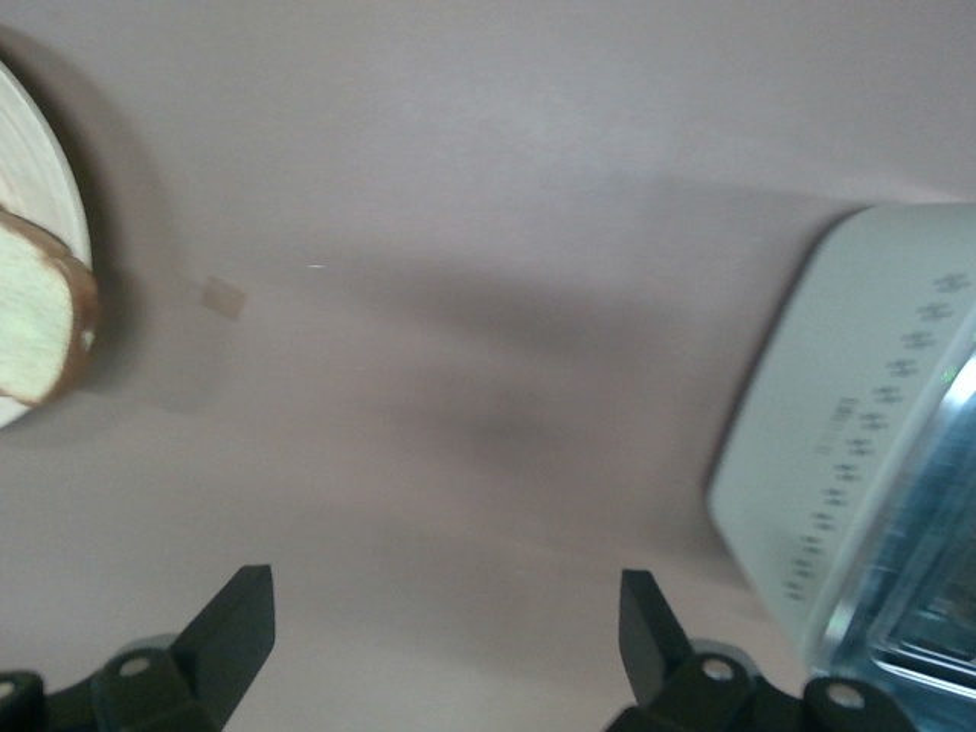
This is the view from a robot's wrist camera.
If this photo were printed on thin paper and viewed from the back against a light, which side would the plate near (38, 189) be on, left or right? Right
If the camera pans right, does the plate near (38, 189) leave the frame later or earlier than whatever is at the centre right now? Earlier
